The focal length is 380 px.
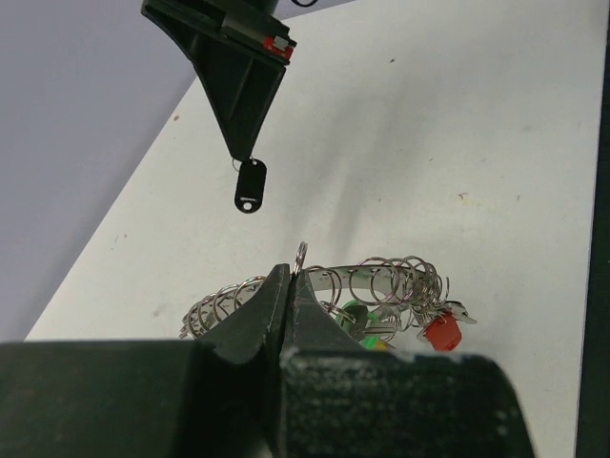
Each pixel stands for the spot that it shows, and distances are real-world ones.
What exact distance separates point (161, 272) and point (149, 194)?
18.4 cm

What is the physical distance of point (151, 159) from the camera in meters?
0.70

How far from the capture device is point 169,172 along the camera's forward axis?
2.131 feet

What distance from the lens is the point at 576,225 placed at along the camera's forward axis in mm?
312

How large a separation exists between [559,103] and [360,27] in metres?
0.36

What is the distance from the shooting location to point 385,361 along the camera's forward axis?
0.03 meters

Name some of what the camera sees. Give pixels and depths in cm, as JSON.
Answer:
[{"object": "table", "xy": [457, 125], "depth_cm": 42.2}, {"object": "green-headed key", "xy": [355, 316], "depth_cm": 17.6}, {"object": "red-headed key", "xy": [443, 332], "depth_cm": 24.2}]

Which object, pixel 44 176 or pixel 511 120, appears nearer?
pixel 511 120

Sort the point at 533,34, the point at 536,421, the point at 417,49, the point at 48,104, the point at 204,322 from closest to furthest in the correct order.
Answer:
1. the point at 204,322
2. the point at 536,421
3. the point at 533,34
4. the point at 417,49
5. the point at 48,104

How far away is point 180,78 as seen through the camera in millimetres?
788

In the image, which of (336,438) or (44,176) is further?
(44,176)

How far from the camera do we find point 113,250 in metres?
0.60

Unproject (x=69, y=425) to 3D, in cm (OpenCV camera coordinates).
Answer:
(-1.9, 1.5, 3.0)

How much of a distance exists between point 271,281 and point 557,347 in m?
0.26

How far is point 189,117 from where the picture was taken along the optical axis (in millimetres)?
722

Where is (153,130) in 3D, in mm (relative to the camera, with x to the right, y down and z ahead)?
(-299, -206, 747)

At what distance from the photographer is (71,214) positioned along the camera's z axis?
631mm

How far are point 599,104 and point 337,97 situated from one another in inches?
12.20
